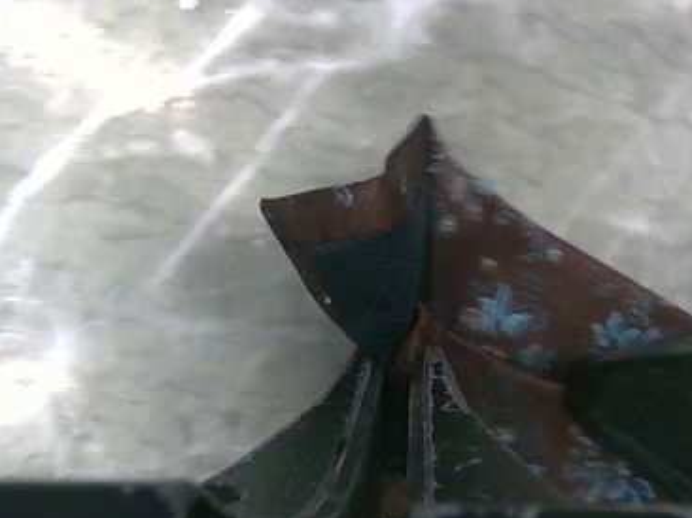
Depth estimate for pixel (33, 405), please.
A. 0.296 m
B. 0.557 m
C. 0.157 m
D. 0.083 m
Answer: C
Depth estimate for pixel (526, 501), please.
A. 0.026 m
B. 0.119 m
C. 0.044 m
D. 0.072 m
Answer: D
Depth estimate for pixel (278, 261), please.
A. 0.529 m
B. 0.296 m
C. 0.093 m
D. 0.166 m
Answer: D
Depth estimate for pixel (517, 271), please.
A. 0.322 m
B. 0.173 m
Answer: B
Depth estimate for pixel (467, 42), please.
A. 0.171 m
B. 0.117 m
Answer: A
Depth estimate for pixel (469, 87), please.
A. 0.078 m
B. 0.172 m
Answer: B
